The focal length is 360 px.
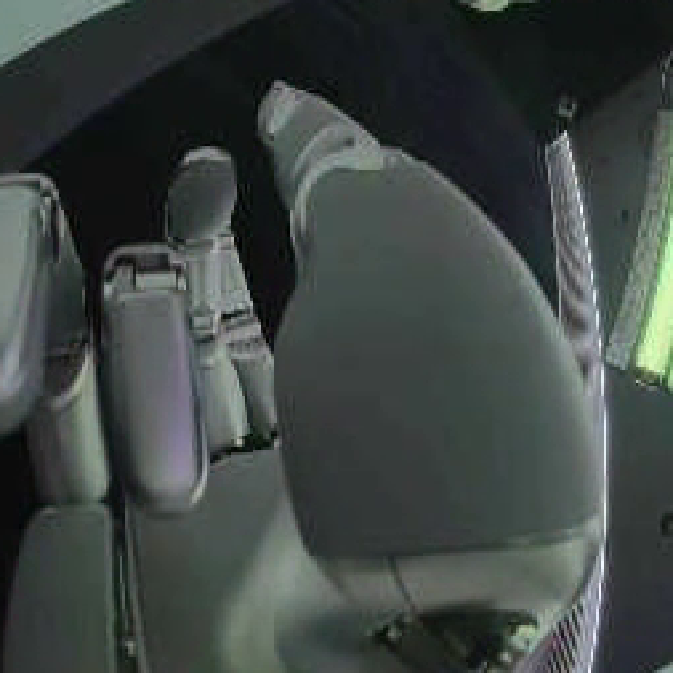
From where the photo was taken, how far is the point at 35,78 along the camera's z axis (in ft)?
0.52

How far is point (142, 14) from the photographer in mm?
212

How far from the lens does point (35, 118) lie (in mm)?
188

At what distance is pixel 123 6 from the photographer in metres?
0.19

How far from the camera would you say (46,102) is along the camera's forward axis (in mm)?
188

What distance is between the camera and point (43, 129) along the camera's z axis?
20.6 cm

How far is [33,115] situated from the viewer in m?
0.18
